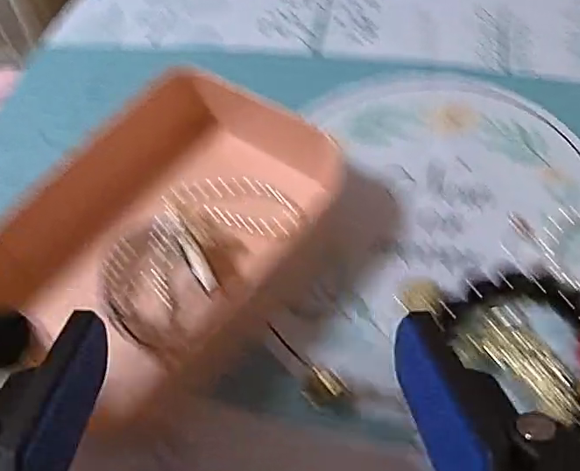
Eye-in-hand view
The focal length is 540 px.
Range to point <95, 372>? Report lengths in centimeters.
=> 11 centimeters from the camera.
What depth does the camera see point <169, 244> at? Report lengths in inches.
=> Point <169, 244> sits about 10 inches away.
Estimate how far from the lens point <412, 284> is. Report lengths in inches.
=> Roughly 10 inches.
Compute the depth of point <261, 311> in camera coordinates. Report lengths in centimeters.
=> Estimated at 23 centimeters.
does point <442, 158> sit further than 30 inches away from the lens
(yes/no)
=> No
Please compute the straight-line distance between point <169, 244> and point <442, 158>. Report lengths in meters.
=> Best guess: 0.15 meters.
